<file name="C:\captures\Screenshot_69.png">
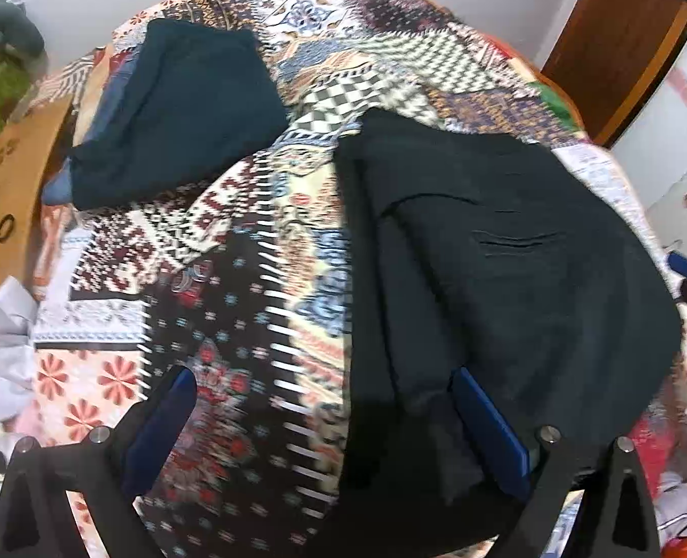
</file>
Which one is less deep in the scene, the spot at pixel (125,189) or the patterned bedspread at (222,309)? The patterned bedspread at (222,309).
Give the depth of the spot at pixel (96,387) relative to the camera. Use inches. 7.3 inches.
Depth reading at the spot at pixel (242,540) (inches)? 4.0 inches.
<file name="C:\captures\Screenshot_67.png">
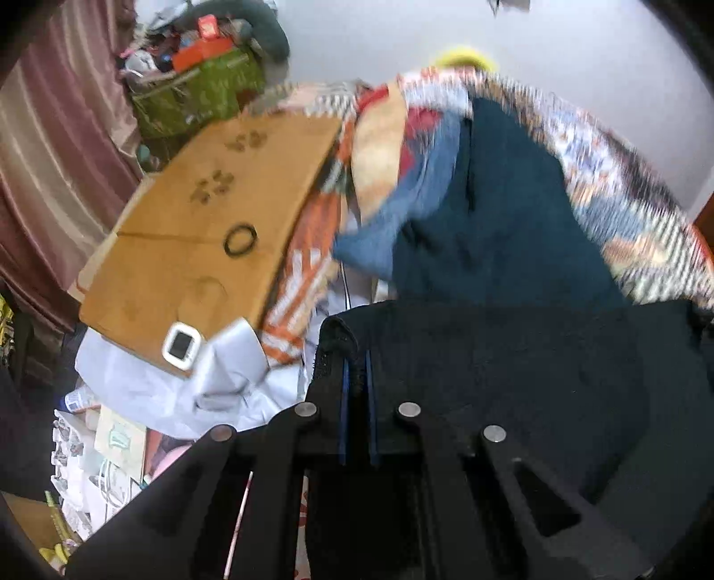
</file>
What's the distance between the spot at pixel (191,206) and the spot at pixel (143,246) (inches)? 3.8 inches.
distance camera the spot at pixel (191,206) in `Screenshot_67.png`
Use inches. 13.5 inches.
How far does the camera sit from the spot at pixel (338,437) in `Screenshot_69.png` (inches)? 4.7 inches.
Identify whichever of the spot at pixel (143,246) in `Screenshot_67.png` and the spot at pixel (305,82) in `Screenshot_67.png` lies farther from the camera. The spot at pixel (305,82) in `Screenshot_67.png`.
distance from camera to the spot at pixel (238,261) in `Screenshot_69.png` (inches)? 7.2 inches.
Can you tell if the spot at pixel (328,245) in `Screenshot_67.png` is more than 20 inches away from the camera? No.
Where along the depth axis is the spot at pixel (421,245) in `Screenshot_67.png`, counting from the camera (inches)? 8.4 inches.
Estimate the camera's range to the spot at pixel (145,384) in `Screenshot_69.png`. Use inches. 7.8 inches.
